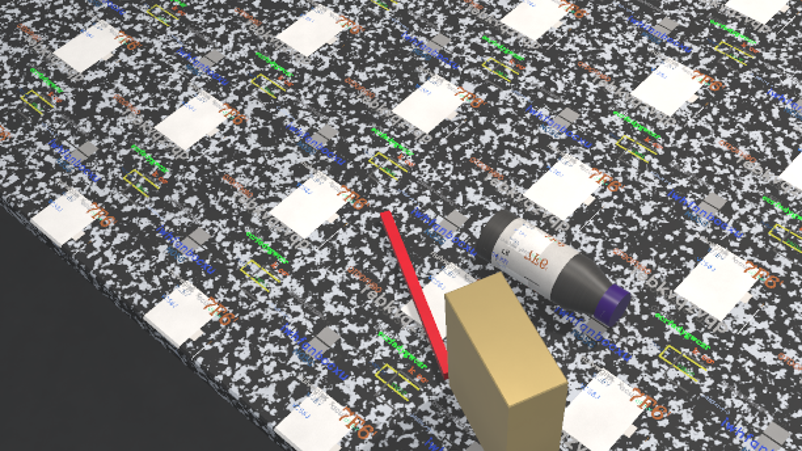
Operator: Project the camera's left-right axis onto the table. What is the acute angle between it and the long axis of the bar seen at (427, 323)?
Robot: ~72 degrees.
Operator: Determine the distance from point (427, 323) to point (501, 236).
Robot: ~8.7 centimetres.
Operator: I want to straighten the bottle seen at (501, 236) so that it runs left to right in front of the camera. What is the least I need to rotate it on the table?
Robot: ~40 degrees.
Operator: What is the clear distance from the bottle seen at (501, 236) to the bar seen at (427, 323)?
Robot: ~5.0 centimetres.
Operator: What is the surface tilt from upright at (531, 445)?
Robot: ~0 degrees.
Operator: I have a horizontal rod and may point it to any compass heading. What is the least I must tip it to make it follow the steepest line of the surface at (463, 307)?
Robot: ~1 degree.
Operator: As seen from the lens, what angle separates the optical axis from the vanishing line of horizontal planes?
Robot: ~52 degrees.
